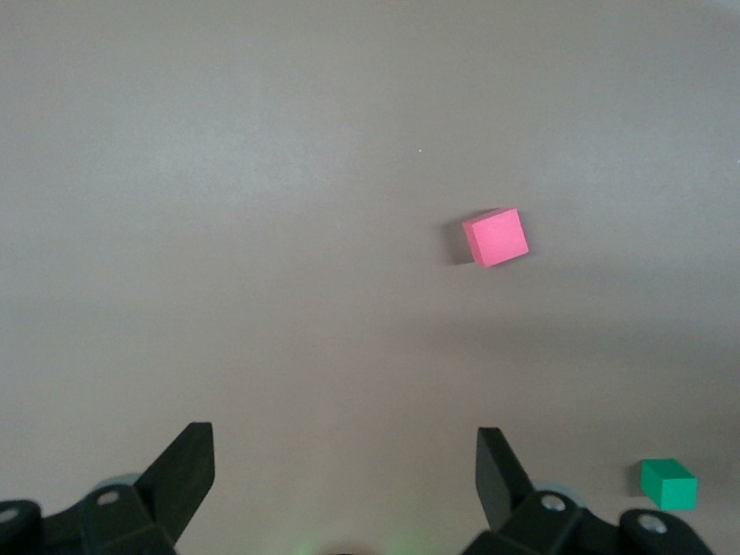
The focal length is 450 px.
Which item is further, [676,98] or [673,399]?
[673,399]

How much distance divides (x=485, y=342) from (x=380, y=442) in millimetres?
218

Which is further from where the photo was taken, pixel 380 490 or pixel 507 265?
pixel 380 490

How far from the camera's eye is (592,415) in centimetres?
67.0

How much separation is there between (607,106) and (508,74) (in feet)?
0.463

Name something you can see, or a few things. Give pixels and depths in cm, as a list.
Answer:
- green cube (670,483): 63.8 cm
- red cube (497,238): 56.7 cm

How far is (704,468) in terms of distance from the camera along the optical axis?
2.244 ft

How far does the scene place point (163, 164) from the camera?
0.611 metres

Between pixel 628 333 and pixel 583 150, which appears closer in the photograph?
pixel 583 150

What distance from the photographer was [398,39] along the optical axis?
1.909 ft

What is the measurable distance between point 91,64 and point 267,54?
9.22 inches

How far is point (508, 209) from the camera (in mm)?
619

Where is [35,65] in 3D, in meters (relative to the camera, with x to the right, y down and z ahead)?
(-0.447, -0.287, 0.589)

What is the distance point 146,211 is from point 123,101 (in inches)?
5.80

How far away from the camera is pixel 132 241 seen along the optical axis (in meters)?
0.629

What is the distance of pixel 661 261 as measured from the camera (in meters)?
0.630

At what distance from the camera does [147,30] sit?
0.581 meters

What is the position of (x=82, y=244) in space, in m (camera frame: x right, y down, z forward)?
(-0.413, -0.054, 0.630)
